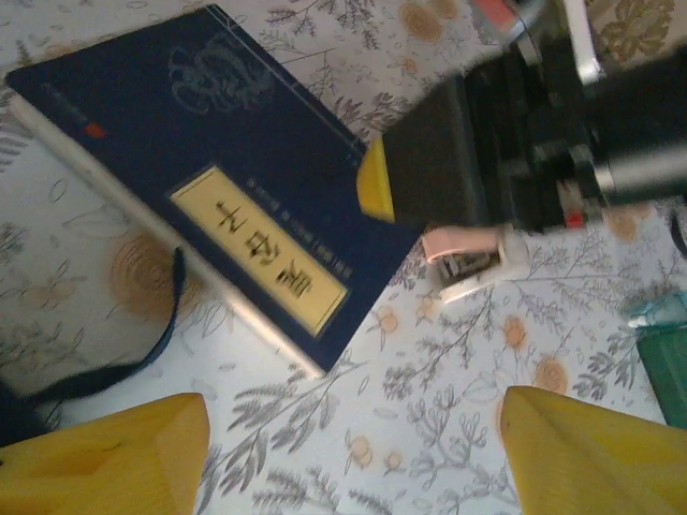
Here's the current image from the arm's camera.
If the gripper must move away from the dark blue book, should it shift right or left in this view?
Right.

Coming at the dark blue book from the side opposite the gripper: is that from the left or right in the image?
Left.

